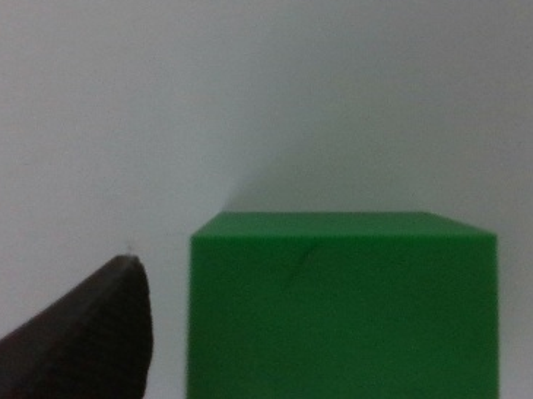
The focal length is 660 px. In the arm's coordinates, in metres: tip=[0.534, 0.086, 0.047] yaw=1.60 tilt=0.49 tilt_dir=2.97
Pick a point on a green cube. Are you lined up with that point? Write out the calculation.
Green cube: at (343, 303)
Going straight down, the gripper lands at: (345, 317)
Offset right in the picture ~ -0.002 m
Offset up in the picture ~ 0.003 m
Picture right, in the arm's axes = (cos(yaw), sin(yaw)) = (cos(1.60), sin(1.60)) = (-0.029, 1.000)
Picture up, in the arm's axes = (-sin(yaw), cos(yaw)) = (-1.000, -0.029)
Move = offset right * picture right + offset up * picture up = -0.002 * (-0.029, 1.000) + 0.003 * (-1.000, -0.029) = (-0.003, -0.002) m
New position = tip + move = (0.534, 0.086) + (-0.003, -0.002) = (0.531, 0.084) m
Length of the move = sqrt((-0.003)**2 + (-0.002)**2) = 0.004 m
Lined up (within 0.02 m)? 0.004 < 0.02, so yes
